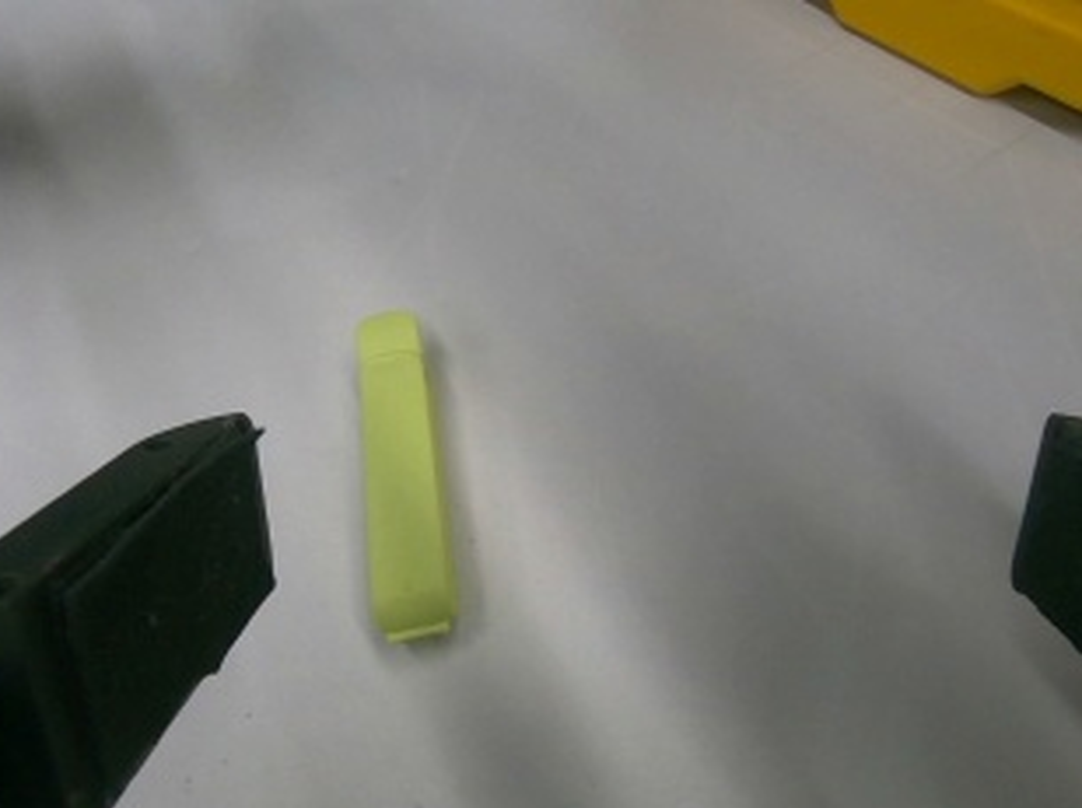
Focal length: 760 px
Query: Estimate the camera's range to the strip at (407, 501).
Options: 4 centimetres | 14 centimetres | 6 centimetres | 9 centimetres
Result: 14 centimetres
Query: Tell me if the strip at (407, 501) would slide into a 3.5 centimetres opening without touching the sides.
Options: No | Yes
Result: Yes
